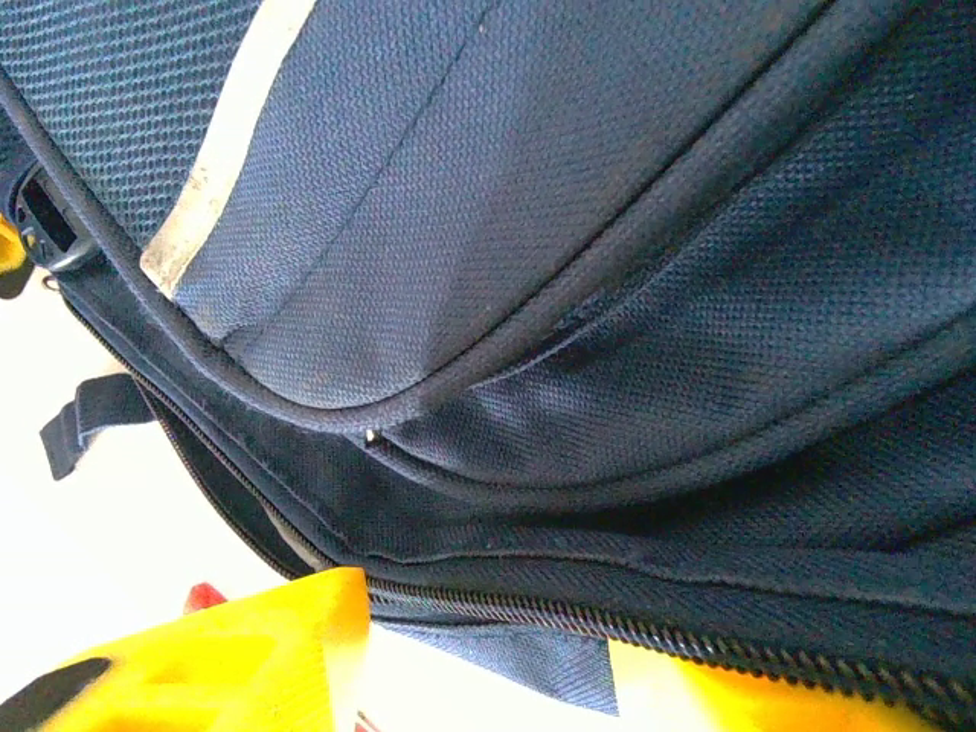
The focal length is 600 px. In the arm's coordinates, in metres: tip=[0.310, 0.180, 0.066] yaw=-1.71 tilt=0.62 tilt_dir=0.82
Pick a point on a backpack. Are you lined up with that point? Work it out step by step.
Backpack: pixel (551, 316)
Where the gripper would land if lowered vertically: (491, 602)
Error right in the picture ≈ 0.010 m
Error up in the picture ≈ 0.044 m
Picture right, in the arm's axes = (cos(yaw), sin(yaw)) = (cos(-1.71), sin(-1.71)) = (-0.139, -0.990)
Picture up, in the arm's axes = (-sin(yaw), cos(yaw)) = (0.990, -0.139)
Move = error right × picture right + error up × picture up = 0.010 × (-0.139, -0.990) + 0.044 × (0.990, -0.139) = (0.042, -0.016) m
New position = tip + move = (0.310, 0.180) + (0.042, -0.016) = (0.352, 0.164) m
Distance to move = √(0.042² + (-0.016)²) = 0.045 m
Lined up (within 0.02 m)? 0.045 ≥ 0.02, so no
